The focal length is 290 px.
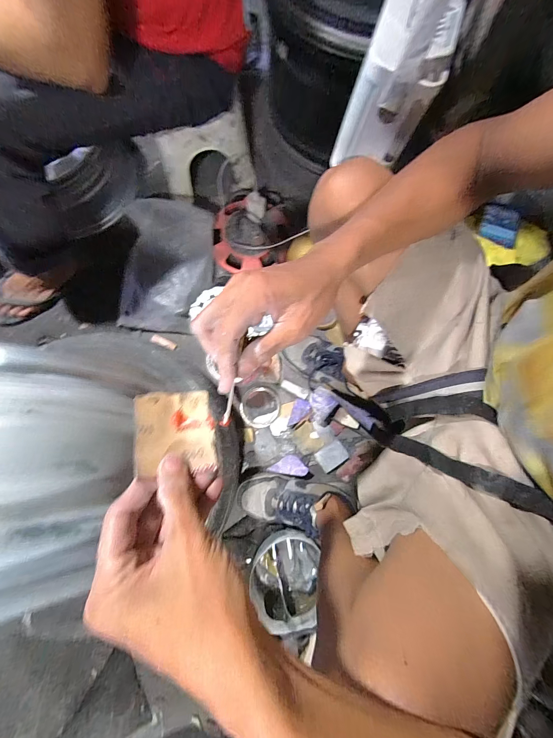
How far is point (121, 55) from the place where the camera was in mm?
412

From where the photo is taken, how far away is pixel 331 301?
26.2 centimetres

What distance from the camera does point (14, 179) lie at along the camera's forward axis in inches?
17.46

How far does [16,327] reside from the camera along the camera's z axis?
0.752 m

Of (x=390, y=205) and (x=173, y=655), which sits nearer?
(x=173, y=655)

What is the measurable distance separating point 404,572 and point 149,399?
0.293 m

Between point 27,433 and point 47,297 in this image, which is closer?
point 27,433

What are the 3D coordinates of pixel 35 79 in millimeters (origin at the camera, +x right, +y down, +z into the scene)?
(-302, -362, 368)

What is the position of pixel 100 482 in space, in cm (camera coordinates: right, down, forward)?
(-19.0, 12.2, 31.8)

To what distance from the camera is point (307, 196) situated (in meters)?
0.801

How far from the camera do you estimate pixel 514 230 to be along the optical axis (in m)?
0.570

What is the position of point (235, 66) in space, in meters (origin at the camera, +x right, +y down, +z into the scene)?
(-0.074, -0.551, 0.536)

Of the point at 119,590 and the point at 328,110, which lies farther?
the point at 328,110

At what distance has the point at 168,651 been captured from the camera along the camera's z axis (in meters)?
0.145

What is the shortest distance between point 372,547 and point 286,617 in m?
0.318

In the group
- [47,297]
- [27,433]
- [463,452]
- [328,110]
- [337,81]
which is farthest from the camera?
[47,297]

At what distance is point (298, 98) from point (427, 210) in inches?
23.22

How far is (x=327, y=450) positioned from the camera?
68.5 centimetres

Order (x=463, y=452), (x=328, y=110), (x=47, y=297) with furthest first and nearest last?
(x=47, y=297)
(x=328, y=110)
(x=463, y=452)

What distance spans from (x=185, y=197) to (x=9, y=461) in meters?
0.755

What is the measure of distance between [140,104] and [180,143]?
17.1 cm

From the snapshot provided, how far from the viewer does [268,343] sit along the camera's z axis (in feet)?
0.814

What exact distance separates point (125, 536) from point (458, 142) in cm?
44.5
